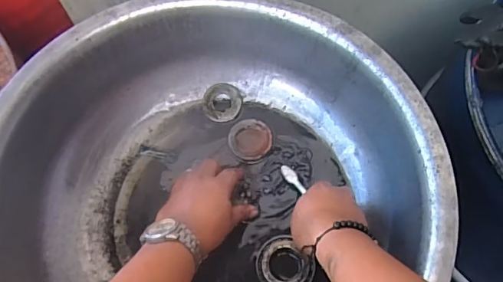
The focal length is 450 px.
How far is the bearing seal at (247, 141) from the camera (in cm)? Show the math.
Edge pixels: (227, 141), (272, 141)
Actual span ≈ 6.3 cm
Span in pixels = 272 − 227 = 45 px
Depth = focal length × actual span ÷ span in pixels = 450 × 6.3 ÷ 45 = 63.0 cm
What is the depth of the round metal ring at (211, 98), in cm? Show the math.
Edge pixels: (202, 102), (242, 102)
Actual span ≈ 5.8 cm
Span in pixels = 242 − 202 = 40 px
Depth = focal length × actual span ÷ span in pixels = 450 × 5.8 ÷ 40 = 65.2 cm
